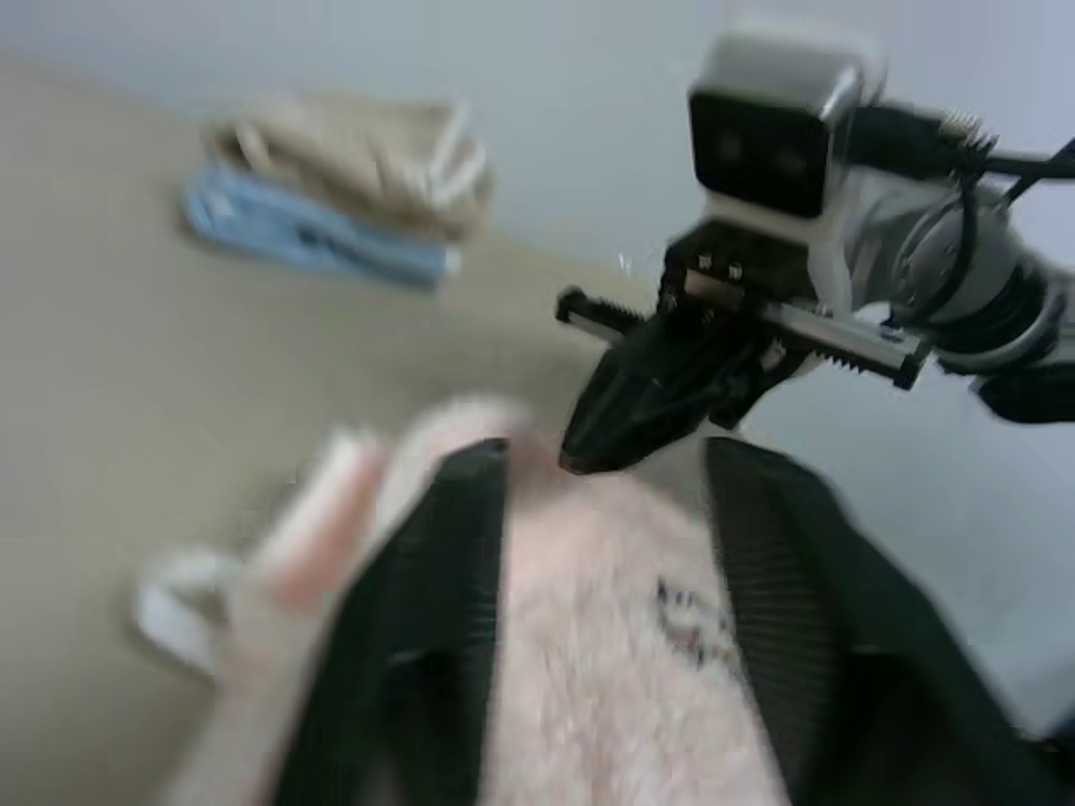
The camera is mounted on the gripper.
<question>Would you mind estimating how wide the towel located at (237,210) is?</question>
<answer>3.4cm.</answer>
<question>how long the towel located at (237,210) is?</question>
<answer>14.1cm.</answer>
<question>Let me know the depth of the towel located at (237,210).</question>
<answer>33.7cm.</answer>
